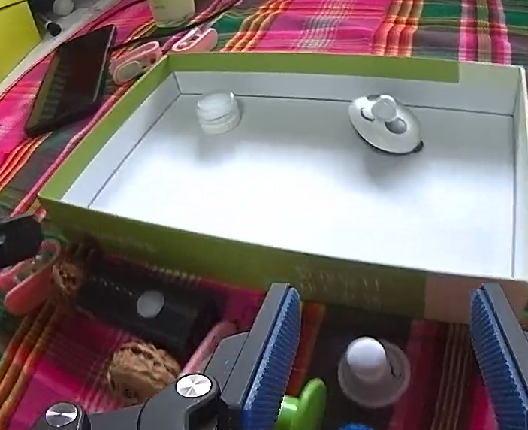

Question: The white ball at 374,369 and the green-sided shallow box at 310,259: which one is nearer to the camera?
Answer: Measured from the camera, the closer of the white ball at 374,369 and the green-sided shallow box at 310,259 is the white ball.

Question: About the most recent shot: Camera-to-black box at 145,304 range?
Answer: The distance from the camera to the black box at 145,304 comes out to 19.0 centimetres.

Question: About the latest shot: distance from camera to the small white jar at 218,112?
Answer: The estimated depth of the small white jar at 218,112 from the camera is 28.2 centimetres.

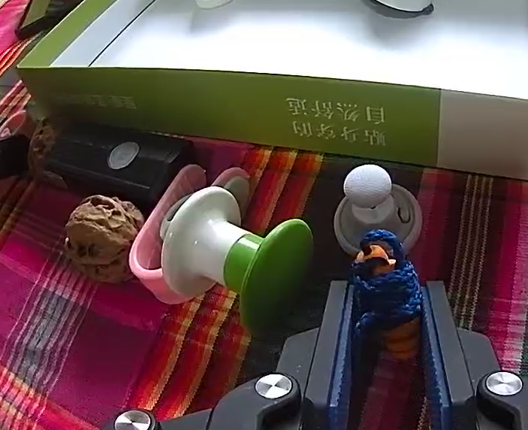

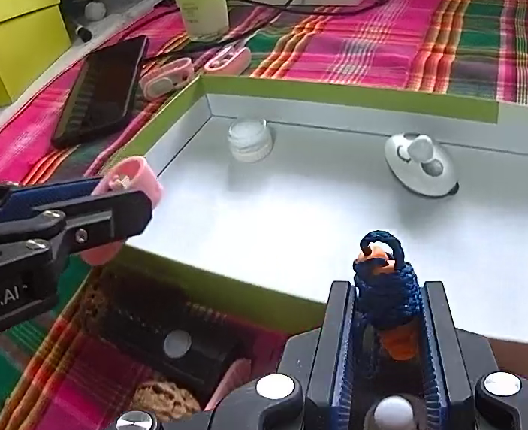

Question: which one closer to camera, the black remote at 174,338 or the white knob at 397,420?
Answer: Of the black remote at 174,338 and the white knob at 397,420, the lower depth value goes to the white knob.

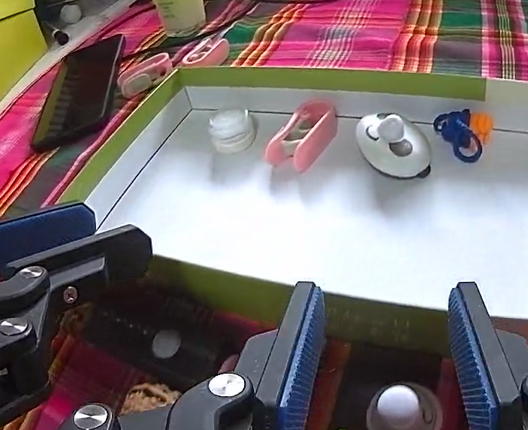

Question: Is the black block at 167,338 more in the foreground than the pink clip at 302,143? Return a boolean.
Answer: True

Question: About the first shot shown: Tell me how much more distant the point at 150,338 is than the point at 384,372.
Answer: The distance from the camera to the point at 150,338 minus the distance to the point at 384,372 comes out to 3.5 centimetres.

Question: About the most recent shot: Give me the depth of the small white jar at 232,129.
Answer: The image puts the small white jar at 232,129 at a depth of 26.9 centimetres.

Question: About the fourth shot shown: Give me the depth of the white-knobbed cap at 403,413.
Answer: The z-distance from the camera to the white-knobbed cap at 403,413 is 12.7 centimetres.

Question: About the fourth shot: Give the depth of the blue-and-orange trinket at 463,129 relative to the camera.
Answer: The blue-and-orange trinket at 463,129 is at a depth of 21.5 centimetres.

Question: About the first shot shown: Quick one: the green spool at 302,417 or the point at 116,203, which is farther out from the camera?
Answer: In terms of distance to the camera, between the point at 116,203 and the green spool at 302,417 the larger belongs to the point at 116,203.

